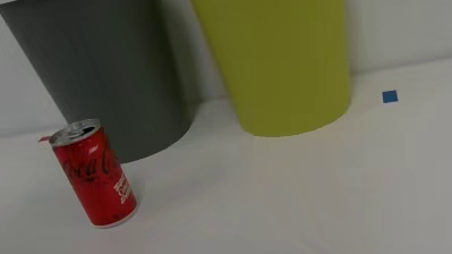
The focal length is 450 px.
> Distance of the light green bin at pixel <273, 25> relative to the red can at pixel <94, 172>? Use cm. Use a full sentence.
Going straight from the red can at pixel <94, 172> to the light green bin at pixel <273, 25> covers 24.1 cm.
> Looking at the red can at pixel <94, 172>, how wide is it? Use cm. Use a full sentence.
Side to side, the width of the red can at pixel <94, 172> is about 5.2 cm.
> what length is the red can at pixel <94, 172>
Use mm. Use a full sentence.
A ruler laid along the red can at pixel <94, 172> would read about 111 mm.
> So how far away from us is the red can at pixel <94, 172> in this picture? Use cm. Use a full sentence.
From the lens, the red can at pixel <94, 172> is about 43.6 cm away.
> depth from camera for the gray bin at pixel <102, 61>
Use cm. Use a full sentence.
From the lens, the gray bin at pixel <102, 61> is about 52.6 cm away.
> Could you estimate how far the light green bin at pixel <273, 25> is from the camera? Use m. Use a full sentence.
The depth of the light green bin at pixel <273, 25> is 0.479 m.
